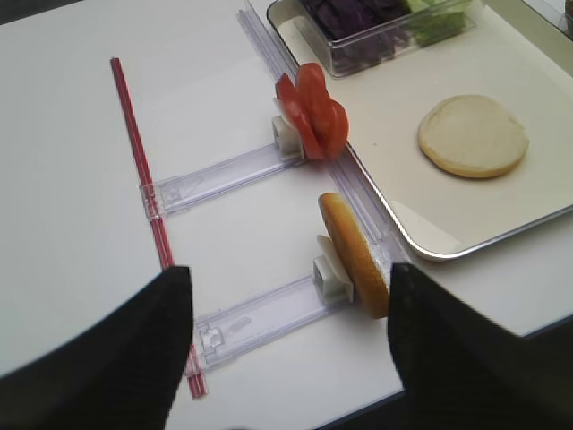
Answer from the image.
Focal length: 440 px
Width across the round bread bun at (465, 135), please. 9.0 cm
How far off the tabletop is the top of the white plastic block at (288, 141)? 4.4 cm
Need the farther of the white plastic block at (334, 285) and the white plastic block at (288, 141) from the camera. the white plastic block at (288, 141)
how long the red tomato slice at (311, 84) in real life 7.3 cm
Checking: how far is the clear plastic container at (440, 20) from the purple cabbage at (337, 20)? 10.8 cm
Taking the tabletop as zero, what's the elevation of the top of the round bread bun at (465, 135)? 1.7 cm
